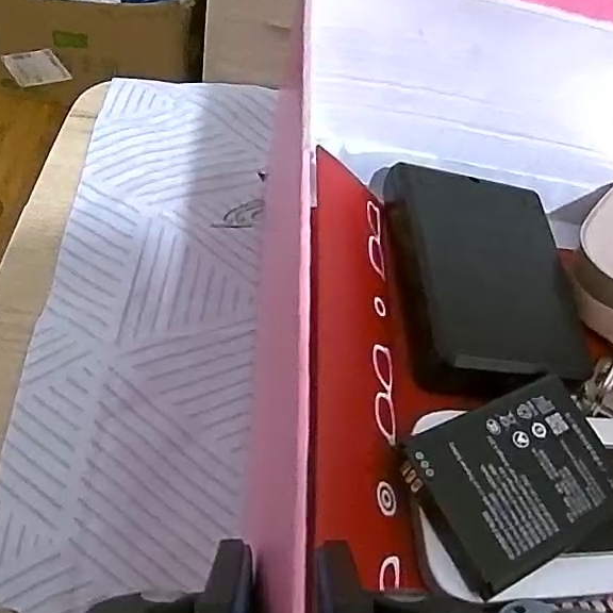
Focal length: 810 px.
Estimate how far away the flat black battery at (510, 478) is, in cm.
22.4
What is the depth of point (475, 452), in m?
0.22
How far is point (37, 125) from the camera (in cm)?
121.9
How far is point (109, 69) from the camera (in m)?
1.17
